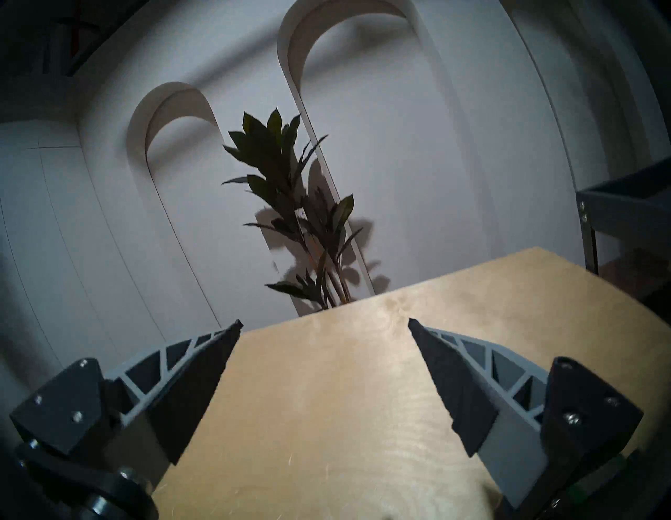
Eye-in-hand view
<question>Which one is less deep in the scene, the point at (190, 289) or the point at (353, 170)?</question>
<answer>The point at (353, 170).</answer>
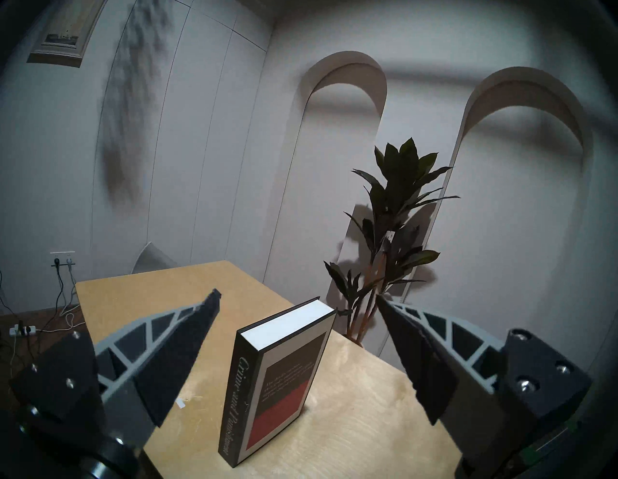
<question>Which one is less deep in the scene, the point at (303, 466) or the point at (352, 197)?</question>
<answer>The point at (303, 466).</answer>
